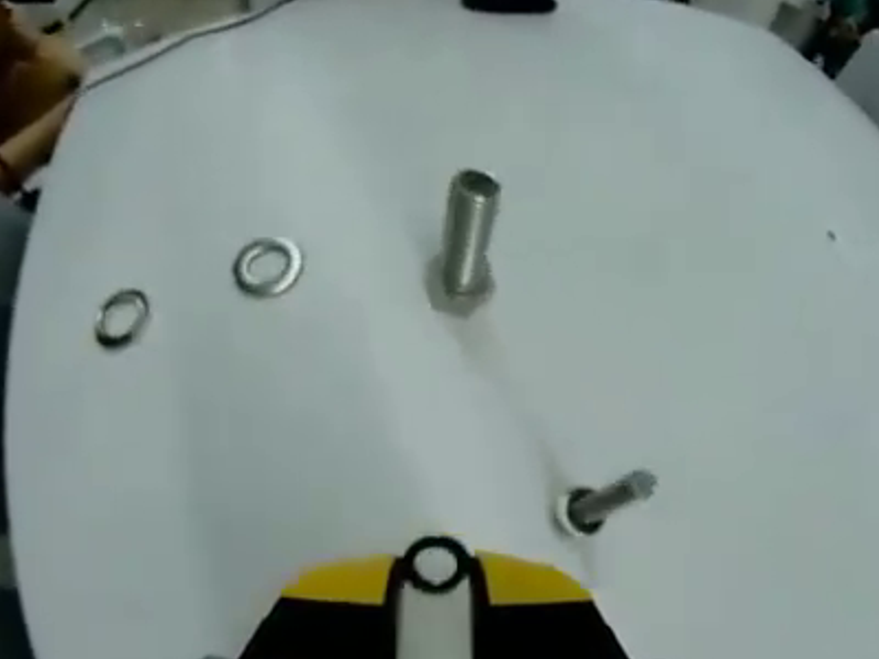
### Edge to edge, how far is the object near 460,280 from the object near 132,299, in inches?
5.5

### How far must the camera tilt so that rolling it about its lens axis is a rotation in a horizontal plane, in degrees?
31

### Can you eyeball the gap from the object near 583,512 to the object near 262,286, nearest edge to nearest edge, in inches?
6.0

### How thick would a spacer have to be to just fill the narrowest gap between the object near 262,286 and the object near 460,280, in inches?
2.4

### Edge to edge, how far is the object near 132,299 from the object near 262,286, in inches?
1.9

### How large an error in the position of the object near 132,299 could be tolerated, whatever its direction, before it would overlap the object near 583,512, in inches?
8.0

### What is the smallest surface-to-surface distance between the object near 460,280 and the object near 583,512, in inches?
3.6

